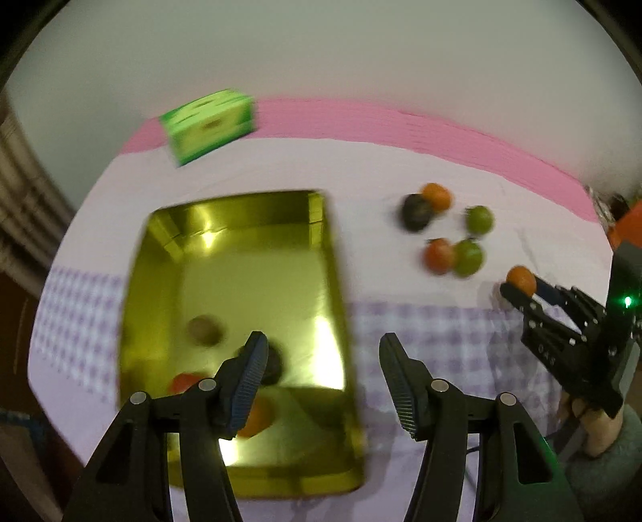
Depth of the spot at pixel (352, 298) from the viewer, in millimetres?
214 mm
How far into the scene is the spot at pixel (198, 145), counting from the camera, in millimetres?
286 mm
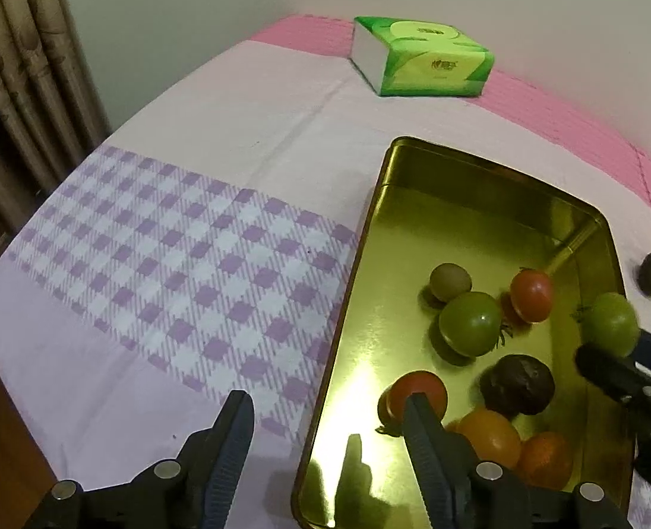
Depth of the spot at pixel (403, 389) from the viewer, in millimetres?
164 mm
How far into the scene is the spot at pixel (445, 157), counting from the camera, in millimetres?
234 mm
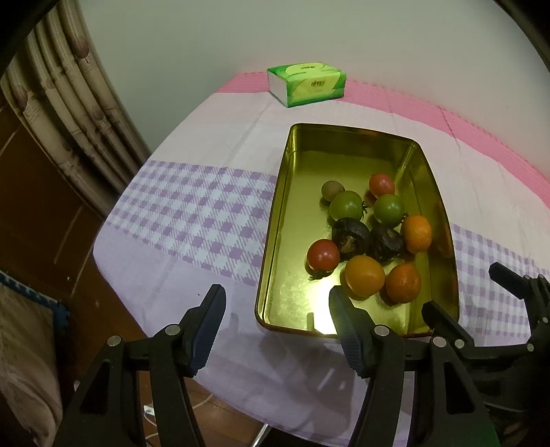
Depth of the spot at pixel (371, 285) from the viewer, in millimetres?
164 mm
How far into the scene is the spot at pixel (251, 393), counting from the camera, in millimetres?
147 mm
